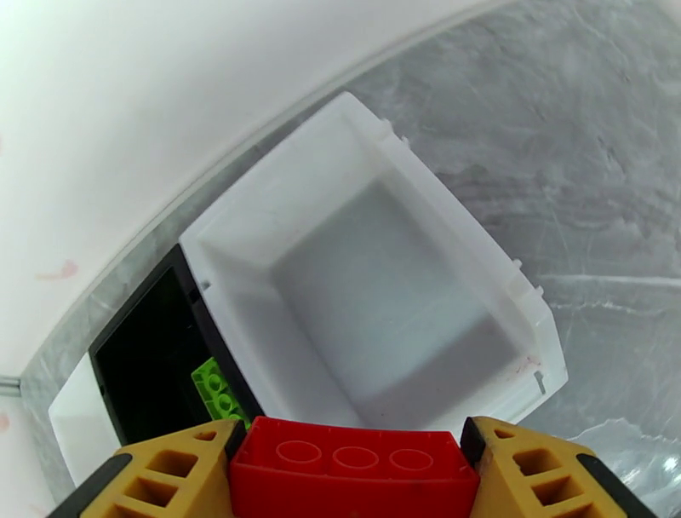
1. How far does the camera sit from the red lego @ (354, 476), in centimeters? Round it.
6 centimeters
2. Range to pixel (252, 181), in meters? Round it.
0.17 meters
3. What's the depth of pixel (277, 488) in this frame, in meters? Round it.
0.06 meters
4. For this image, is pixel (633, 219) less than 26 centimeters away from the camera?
yes
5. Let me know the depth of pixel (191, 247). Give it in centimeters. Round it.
18 centimeters
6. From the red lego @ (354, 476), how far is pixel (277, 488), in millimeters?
16 millimeters
